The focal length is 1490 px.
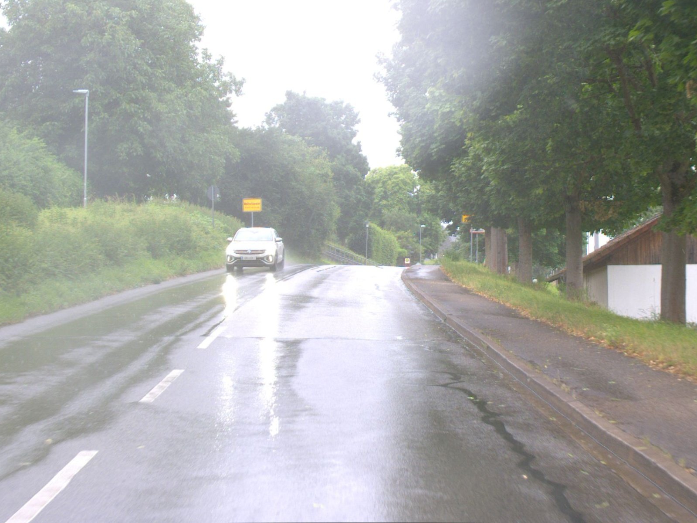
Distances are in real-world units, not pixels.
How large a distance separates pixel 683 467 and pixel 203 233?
44104mm

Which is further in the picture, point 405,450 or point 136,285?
point 136,285

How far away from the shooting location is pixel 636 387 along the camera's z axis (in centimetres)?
1396

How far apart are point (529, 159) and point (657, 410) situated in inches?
608

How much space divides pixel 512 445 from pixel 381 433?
1088 millimetres

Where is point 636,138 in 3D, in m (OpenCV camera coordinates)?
(5.31, -2.24, 27.53)

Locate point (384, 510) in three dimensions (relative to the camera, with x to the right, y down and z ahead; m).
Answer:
(0.19, 1.35, 8.15)

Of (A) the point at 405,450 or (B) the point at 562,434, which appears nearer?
(A) the point at 405,450

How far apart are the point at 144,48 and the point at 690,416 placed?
5960 centimetres

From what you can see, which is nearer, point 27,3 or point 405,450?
point 405,450

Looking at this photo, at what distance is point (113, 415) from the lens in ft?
39.9

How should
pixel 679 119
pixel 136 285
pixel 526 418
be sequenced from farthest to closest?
pixel 136 285, pixel 679 119, pixel 526 418

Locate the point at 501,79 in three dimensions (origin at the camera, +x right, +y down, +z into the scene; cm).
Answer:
(264, -311, 2580)

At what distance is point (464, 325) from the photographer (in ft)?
80.4

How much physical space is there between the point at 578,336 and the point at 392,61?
111 ft

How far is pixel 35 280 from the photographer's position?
27370 millimetres

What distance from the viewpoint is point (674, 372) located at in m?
15.2

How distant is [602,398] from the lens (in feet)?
43.6

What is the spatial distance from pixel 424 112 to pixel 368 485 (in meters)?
34.6

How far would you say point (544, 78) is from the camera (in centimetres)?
2482

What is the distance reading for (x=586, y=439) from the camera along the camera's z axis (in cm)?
1131

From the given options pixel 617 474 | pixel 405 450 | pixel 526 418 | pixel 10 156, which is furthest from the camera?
pixel 10 156

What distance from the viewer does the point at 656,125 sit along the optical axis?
2325 cm
